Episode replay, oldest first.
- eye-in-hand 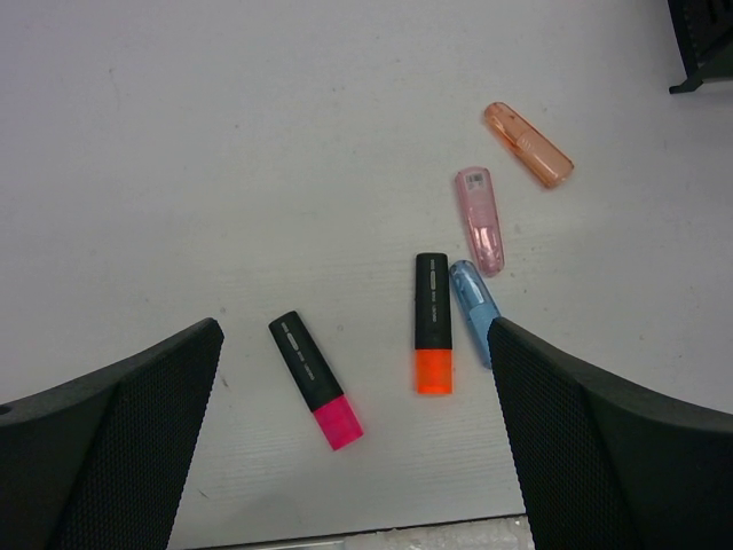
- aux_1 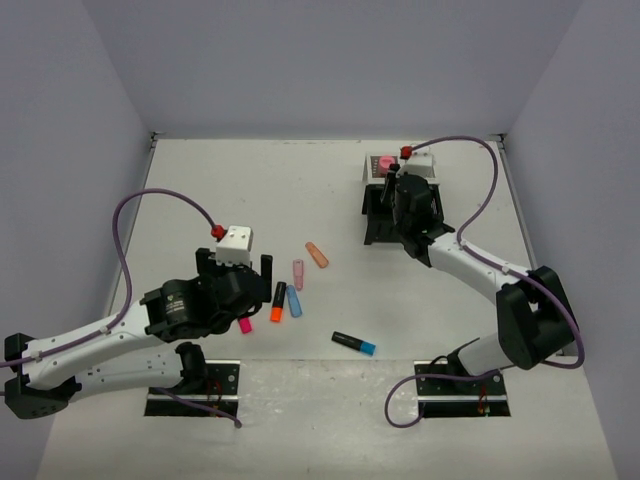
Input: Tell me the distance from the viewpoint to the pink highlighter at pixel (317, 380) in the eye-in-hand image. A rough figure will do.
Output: Approx. 322 mm
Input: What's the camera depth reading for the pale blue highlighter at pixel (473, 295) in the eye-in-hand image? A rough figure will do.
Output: Approx. 333 mm
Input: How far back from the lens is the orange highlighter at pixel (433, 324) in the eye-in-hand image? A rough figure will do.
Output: Approx. 327 mm
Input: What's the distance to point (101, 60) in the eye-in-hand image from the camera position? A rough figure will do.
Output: Approx. 384 mm
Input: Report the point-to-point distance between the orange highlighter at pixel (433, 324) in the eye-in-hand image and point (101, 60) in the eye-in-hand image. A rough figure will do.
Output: Approx. 363 mm
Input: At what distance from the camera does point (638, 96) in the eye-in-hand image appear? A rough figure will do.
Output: Approx. 370 mm
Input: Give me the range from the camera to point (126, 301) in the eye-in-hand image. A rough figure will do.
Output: Approx. 349 mm
